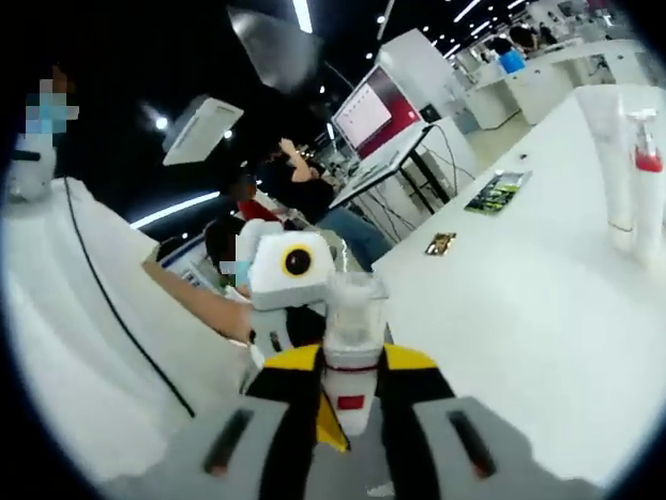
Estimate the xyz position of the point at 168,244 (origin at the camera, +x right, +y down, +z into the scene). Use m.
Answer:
(-3.898, -0.110, 4.268)

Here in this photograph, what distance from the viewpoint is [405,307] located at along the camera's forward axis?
36.7 centimetres

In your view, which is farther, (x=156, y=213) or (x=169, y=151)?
(x=156, y=213)

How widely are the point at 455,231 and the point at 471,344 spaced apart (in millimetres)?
265

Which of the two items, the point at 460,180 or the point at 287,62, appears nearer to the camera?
the point at 287,62

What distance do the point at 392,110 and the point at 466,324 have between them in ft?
2.091

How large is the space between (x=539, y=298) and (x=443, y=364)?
14.5 centimetres

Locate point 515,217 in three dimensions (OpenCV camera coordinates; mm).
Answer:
(316, -56, 293)

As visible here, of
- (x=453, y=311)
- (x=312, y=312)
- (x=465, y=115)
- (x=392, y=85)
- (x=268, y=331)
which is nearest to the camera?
(x=268, y=331)

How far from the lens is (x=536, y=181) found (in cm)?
29.2

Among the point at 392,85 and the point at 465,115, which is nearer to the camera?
the point at 392,85

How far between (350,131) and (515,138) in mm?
2700

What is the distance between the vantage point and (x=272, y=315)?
0.579ft

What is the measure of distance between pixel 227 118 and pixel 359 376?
10.044 ft

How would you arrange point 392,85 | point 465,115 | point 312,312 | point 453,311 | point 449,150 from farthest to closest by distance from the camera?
point 465,115 → point 449,150 → point 392,85 → point 453,311 → point 312,312

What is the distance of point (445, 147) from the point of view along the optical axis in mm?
1722

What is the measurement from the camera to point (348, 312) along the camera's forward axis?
0.345ft

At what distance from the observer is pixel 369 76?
1.817 feet

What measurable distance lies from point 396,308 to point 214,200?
4.931 m

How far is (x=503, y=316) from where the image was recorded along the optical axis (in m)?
0.205

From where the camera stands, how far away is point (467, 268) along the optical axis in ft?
1.040

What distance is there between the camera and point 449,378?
20.5cm

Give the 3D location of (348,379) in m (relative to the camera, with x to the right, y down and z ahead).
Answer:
(0.007, 0.070, 0.107)
